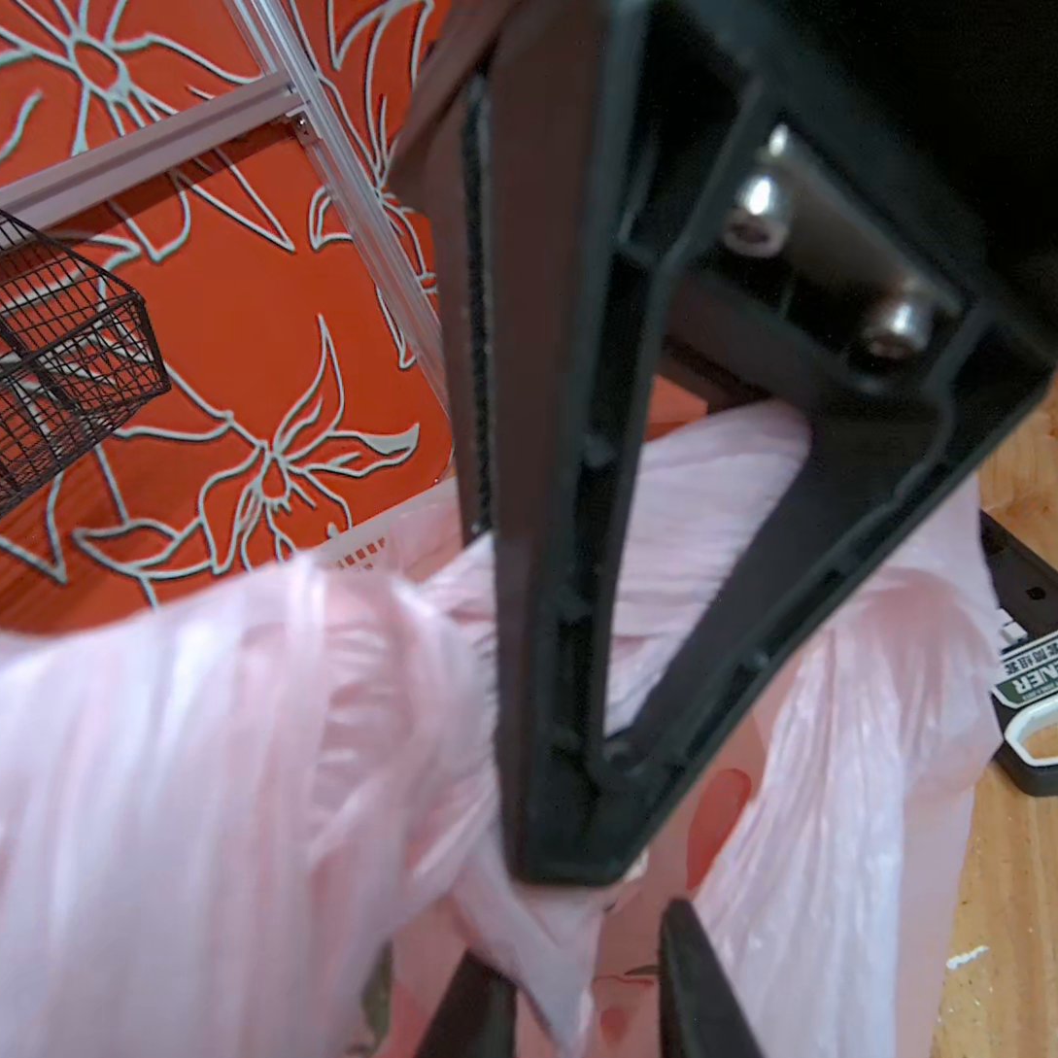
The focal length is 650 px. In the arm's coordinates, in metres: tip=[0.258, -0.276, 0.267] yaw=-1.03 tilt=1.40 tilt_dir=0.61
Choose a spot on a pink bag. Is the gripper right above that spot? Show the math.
Pink bag: at (9, 920)
Where the gripper would land: below the image
Gap right in the image ≈ -0.023 m
Gap up in the image ≈ -0.020 m (measured in the arm's xy plane; from this camera angle, the point appears above the landing spot)
Image right, in the arm's axes = (cos(yaw), sin(yaw)) = (cos(-1.03), sin(-1.03)) = (0.515, -0.857)
Image up, in the arm's axes = (-sin(yaw), cos(yaw)) = (0.857, 0.515)
Move = gap right × image right + gap up × image up = -0.023 × (0.515, -0.857) + (-0.020) × (0.857, 0.515) = (-0.029, 0.009) m
Goal = tip + move = (0.258, -0.276) + (-0.029, 0.009) = (0.229, -0.267) m
Length of the move = √((-0.029)² + 0.009²) = 0.030 m
Lined up (within 0.02 m)? 0.030 ≥ 0.02, so no
